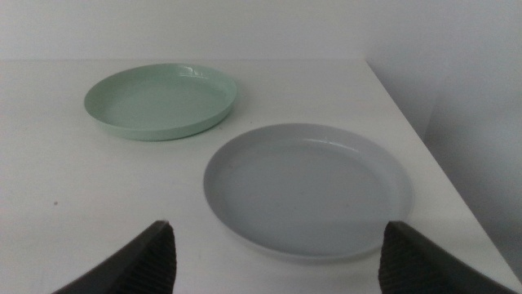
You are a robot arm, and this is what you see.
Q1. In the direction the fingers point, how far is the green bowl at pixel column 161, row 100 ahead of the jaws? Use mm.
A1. Roughly 382 mm.

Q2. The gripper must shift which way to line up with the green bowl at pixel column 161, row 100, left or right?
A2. From what I can see, left.

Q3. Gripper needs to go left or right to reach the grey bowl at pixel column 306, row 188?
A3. Right, I think.

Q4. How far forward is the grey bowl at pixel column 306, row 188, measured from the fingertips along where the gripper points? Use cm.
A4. Estimated 21.5 cm.

